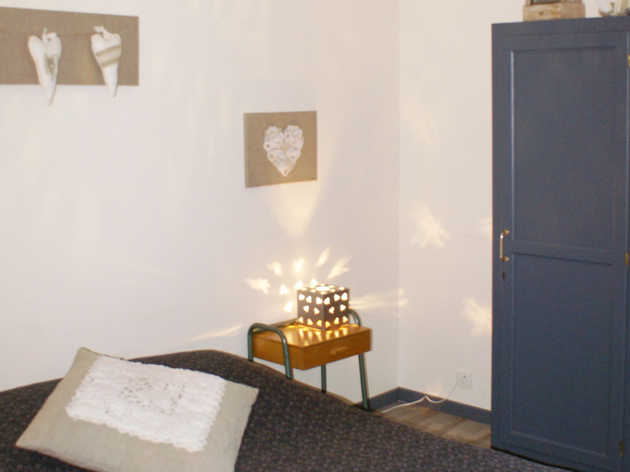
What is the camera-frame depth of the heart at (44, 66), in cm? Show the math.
Edge pixels: (30, 35), (51, 102)
True size across the view ≈ 22.7 cm
Apparent size = sqrt((51 - 30)^2 + (102 - 35)^2) = 70 px
Focal length ≈ 880 px
Depth = focal length * true size / apparent size = 880 * 22.7 / 70 = 285.4 cm
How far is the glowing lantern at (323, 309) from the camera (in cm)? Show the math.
Edge pixels: (297, 307), (349, 308)
True size across the view ≈ 22.0 cm
Apparent size = sqrt((349 - 297)^2 + (308 - 307)^2) = 52 px
Depth = focal length * true size / apparent size = 880 * 22.0 / 52 = 372.3 cm
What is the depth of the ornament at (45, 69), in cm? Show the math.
Edge pixels: (30, 36), (51, 103)
True size across the view ≈ 22.8 cm
Apparent size = sqrt((51 - 30)^2 + (103 - 36)^2) = 70 px
Depth = focal length * true size / apparent size = 880 * 22.8 / 70 = 286.6 cm
